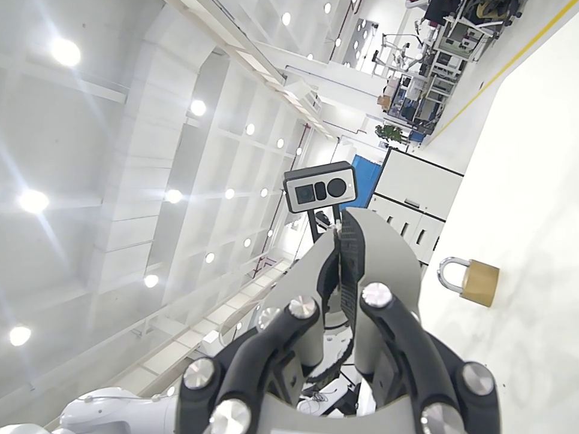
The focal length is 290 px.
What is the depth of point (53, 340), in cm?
306.0
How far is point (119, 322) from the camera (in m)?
3.899
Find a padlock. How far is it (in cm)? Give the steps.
Pixel: (481, 278)
Opposite edges: (461, 296), (473, 259)
Apparent size = sqrt((473 - 461)^2 + (296 - 259)^2) = 39 px
Real size: about 4.3 cm
Distance from the camera = focal length * real size / apparent size = 290 * 4.3 / 39 = 32.0 cm
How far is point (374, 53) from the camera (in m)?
6.147
